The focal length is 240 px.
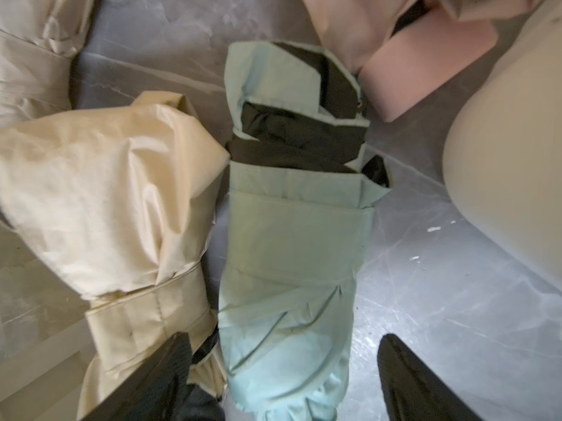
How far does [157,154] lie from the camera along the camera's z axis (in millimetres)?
103

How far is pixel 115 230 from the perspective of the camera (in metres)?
0.104

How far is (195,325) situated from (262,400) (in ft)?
0.182

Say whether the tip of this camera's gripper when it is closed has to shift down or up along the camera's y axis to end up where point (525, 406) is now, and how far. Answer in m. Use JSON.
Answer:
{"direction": "down", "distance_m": 0.047}

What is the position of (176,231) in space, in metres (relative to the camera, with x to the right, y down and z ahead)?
(-0.047, 0.009, 0.107)

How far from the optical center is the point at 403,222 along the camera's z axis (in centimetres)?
13.0

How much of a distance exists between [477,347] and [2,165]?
24.3cm

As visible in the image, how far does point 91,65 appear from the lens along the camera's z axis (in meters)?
0.167

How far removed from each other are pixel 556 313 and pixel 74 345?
298 mm

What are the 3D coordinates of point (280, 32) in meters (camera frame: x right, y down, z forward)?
(-0.001, -0.093, 0.133)

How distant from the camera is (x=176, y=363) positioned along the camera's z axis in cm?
8.3

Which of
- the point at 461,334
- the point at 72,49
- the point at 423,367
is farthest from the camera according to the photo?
the point at 72,49

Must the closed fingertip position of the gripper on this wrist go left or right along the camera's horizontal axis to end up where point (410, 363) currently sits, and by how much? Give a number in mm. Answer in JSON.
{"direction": "right", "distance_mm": 41}

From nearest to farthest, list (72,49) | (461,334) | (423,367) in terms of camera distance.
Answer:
(423,367) < (461,334) < (72,49)

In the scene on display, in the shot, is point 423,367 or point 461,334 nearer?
point 423,367

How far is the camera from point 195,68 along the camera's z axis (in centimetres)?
14.8

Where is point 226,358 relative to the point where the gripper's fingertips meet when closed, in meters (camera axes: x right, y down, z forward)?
(-0.024, 0.009, 0.007)

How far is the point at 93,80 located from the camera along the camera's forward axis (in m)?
0.168

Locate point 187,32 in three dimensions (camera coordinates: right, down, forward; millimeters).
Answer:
(-58, -103, 146)

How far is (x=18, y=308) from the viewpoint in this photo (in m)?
0.222

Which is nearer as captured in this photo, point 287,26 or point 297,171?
point 297,171

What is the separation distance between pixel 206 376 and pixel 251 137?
0.393ft

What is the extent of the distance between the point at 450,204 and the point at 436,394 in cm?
8.9

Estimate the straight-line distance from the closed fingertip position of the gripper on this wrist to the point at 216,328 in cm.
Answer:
6.5

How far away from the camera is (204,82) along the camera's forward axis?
14.8cm

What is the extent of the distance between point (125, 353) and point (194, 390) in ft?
0.120
